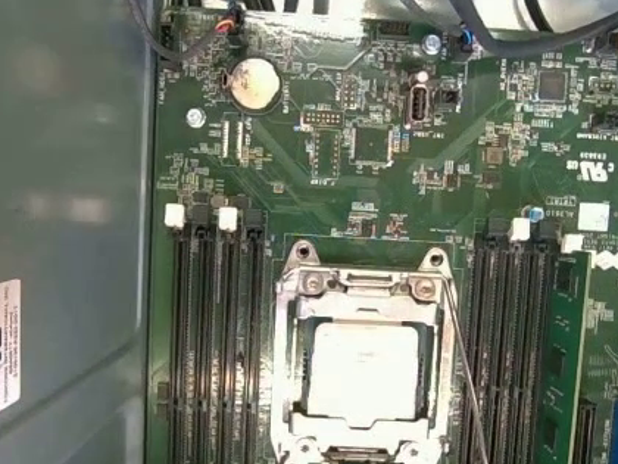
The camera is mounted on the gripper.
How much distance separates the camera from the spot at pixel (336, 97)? It's about 244 millimeters away.
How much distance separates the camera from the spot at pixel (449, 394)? It's about 245 millimeters away.
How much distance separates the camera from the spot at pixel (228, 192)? It's about 246 millimeters away.
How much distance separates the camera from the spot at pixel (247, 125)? It's about 245 millimeters away.
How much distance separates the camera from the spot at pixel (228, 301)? It's about 246 millimeters away.
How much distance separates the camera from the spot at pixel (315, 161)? It's about 245 millimeters away.
